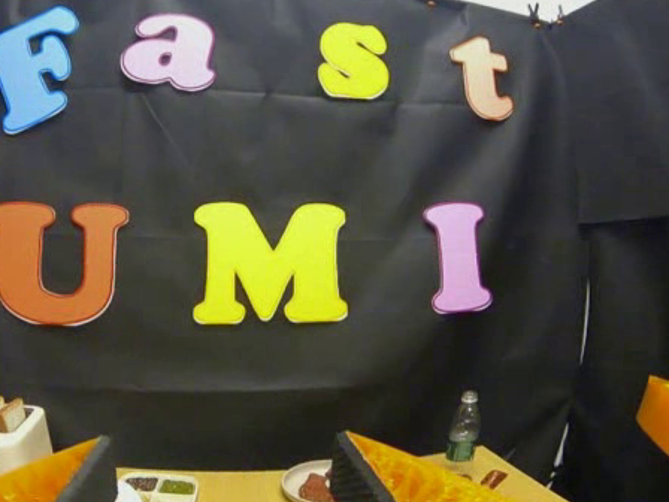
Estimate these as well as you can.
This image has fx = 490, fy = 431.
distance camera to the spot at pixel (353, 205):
41.7 inches
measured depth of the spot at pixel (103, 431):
34.2 inches
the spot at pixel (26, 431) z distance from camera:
24.4 inches
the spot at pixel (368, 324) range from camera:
41.1 inches
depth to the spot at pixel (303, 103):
40.8 inches
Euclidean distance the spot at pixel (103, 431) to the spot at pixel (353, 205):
31.1 inches
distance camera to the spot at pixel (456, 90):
42.4 inches
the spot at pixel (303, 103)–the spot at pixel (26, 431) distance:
37.3 inches
